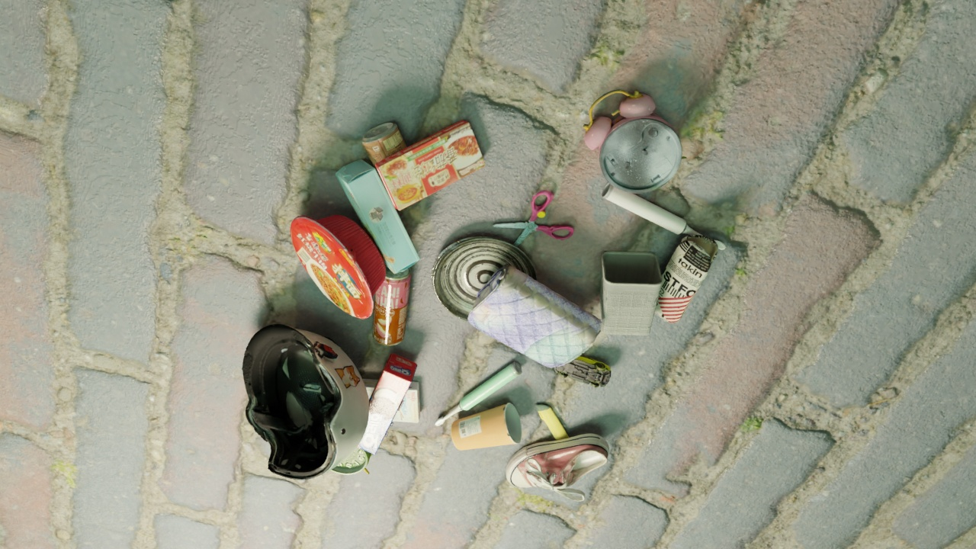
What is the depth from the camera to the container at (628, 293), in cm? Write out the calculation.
Edges: (631, 251), (631, 335)
Physical size across the line of sight ≈ 13.7 cm
Size in the image = 335 - 251 = 84 px
Focal length ≈ 700 px
Distance = focal length * physical size / size in the image = 700 * 13.7 / 84 = 114.2 cm
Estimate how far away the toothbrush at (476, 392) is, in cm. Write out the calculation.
Edges: (435, 425), (520, 364)
Physical size across the line of sight ≈ 20.0 cm
Size in the image = sqrt((520 - 435)^2 + (425 - 364)^2) = 105 px
Distance = focal length * physical size / size in the image = 700 * 20.0 / 105 = 133.3 cm
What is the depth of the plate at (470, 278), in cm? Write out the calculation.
Edges: (439, 300), (524, 250)
Physical size across the line of sight ≈ 16.6 cm
Size in the image = sqrt((524 - 439)^2 + (300 - 250)^2) = 99 px
Distance = focal length * physical size / size in the image = 700 * 16.6 / 99 = 117.4 cm
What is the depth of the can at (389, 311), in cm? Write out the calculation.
Edges: (390, 270), (385, 345)
Physical size across the line of sight ≈ 13.0 cm
Size in the image = sqrt((390 - 385)^2 + (345 - 270)^2) = 75 px
Distance = focal length * physical size / size in the image = 700 * 13.0 / 75 = 121.3 cm
